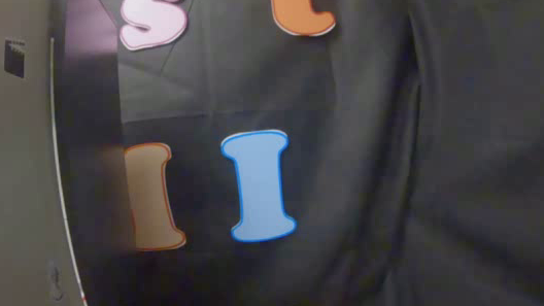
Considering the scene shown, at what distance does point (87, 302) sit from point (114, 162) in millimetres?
296

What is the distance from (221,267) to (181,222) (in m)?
0.166

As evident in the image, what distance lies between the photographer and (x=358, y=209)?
813 mm

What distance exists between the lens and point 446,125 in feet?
2.436

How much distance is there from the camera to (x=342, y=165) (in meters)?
0.816

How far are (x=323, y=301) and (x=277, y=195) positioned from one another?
37.8 centimetres

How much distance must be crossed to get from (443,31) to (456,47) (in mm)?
66

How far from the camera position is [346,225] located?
81.3 centimetres

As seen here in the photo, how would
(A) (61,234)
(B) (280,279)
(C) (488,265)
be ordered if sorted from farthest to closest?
(B) (280,279)
(C) (488,265)
(A) (61,234)

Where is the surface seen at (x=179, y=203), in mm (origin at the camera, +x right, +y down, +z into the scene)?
(-220, 138, 780)

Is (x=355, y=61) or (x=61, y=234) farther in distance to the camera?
(x=355, y=61)

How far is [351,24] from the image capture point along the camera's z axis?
810mm

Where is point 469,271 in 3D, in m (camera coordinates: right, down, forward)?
(0.492, 0.306, 0.669)

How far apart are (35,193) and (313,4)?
0.811 metres

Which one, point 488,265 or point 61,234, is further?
point 488,265

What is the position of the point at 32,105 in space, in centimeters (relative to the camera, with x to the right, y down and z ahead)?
(-22.8, -5.9, 26.5)

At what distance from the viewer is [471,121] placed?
0.677 metres

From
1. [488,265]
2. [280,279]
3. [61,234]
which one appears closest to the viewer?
[61,234]

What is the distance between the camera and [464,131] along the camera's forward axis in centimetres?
69.6

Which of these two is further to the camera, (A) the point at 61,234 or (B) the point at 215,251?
(B) the point at 215,251

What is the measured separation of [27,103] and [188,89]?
0.546 meters

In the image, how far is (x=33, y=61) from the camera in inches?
10.52

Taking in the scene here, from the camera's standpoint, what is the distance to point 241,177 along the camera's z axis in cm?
79.2
